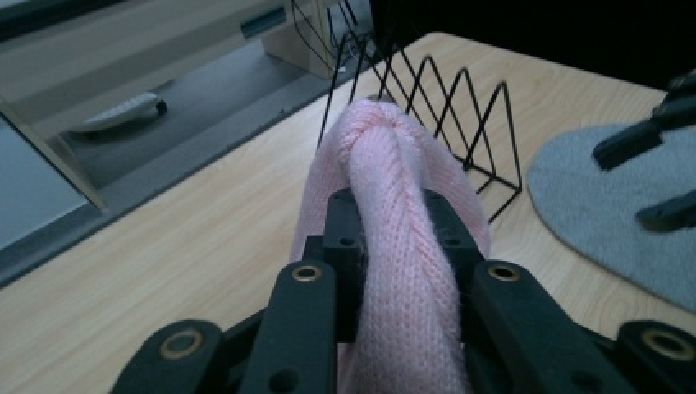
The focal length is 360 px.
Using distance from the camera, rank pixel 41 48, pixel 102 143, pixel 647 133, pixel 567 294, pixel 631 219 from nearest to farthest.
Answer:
pixel 647 133
pixel 567 294
pixel 631 219
pixel 41 48
pixel 102 143

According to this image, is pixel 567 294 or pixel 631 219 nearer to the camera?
pixel 567 294

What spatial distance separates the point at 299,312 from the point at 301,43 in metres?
1.874

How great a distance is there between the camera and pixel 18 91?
1021mm

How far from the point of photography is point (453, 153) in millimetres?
453

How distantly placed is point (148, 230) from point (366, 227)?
1.380 ft

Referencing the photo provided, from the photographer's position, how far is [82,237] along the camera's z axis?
1.255 metres

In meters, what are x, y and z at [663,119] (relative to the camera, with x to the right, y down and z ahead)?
(0.208, -0.051, 0.233)

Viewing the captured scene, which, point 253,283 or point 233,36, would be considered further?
point 233,36

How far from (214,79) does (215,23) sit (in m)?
0.648

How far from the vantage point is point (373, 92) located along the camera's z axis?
0.574 metres

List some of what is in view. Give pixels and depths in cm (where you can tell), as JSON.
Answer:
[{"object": "grey knit hat", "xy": [606, 204], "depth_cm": 36.6}, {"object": "pink knit hat", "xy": [394, 164]}, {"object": "wire rack", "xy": [444, 99]}]

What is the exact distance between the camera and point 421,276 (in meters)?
0.075

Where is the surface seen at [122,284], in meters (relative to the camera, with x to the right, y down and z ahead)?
(-0.241, 0.094, 0.377)

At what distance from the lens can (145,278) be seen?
379mm

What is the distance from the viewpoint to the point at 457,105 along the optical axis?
520mm

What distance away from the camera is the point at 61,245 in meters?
1.236

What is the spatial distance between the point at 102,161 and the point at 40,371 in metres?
1.469
